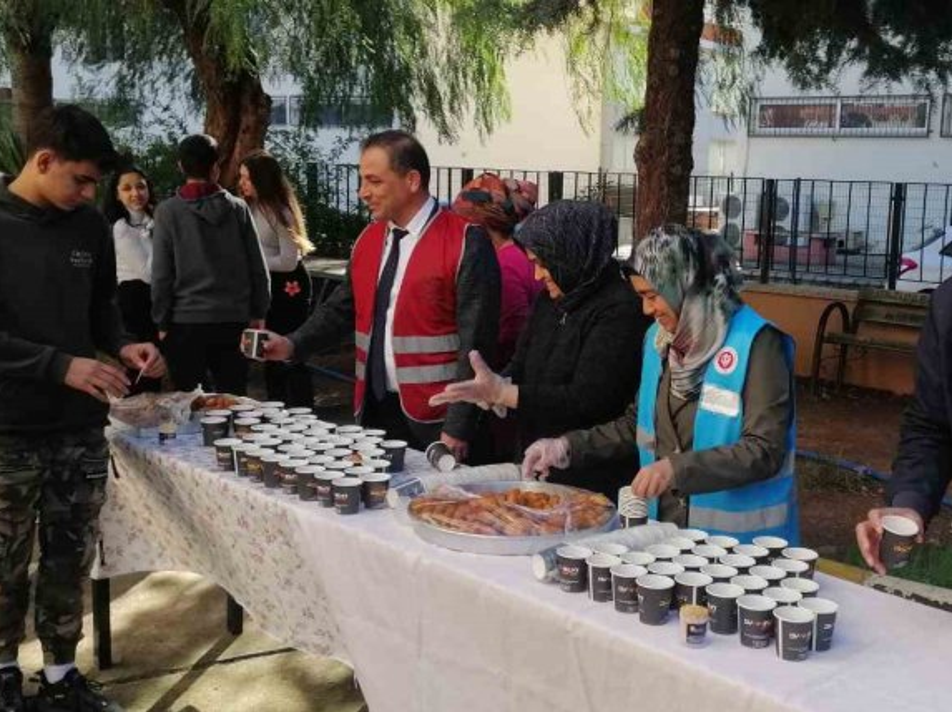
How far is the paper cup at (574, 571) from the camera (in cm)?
208.6
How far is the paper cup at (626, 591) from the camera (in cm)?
199.2
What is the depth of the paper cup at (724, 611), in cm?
190.6
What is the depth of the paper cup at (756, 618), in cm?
185.9
